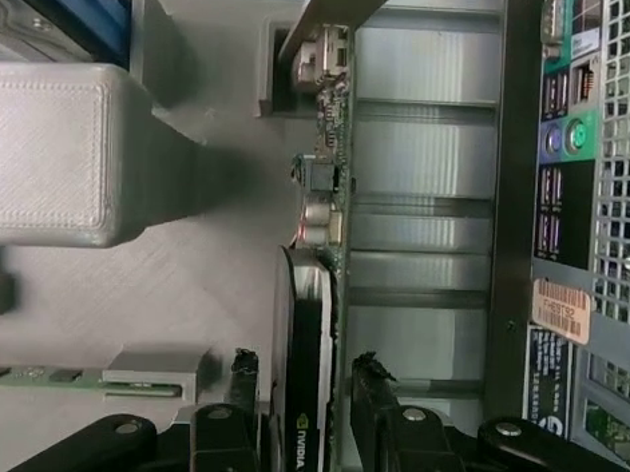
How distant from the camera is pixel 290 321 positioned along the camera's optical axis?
0.148 m

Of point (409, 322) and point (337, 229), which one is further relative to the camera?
point (409, 322)

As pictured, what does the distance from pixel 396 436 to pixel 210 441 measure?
0.110 feet

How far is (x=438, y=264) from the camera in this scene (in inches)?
9.13

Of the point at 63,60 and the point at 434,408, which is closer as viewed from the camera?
the point at 63,60

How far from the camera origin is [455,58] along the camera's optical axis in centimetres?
22.5

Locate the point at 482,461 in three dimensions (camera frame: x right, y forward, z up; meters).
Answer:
(0.031, 0.100, -0.041)

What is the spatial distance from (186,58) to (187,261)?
8.5 cm

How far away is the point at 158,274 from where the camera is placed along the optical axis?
0.718ft

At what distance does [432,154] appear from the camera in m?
0.228

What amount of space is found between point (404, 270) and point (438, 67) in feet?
0.289

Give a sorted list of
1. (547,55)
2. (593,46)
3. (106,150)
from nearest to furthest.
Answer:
(106,150) → (593,46) → (547,55)

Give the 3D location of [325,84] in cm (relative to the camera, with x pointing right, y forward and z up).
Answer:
(0.3, 15.3, 4.4)

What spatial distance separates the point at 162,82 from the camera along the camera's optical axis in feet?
0.644

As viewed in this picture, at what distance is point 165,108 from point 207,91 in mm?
19

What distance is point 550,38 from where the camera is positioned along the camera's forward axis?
0.643 feet

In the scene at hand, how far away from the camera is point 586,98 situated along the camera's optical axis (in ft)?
0.592

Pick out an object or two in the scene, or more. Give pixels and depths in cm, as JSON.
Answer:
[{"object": "gpu", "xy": [320, 218], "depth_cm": 15.2}]
